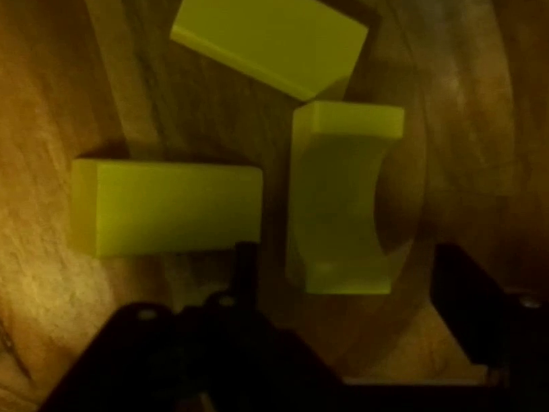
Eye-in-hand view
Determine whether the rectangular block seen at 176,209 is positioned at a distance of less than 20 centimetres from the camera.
Yes
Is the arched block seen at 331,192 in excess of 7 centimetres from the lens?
Yes
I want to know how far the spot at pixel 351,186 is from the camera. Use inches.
6.9 inches.
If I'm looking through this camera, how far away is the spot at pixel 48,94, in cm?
That's 15.6 centimetres.
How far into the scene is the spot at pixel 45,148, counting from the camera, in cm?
Approximately 15.7 centimetres.
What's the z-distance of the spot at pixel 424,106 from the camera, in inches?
7.3 inches or so.
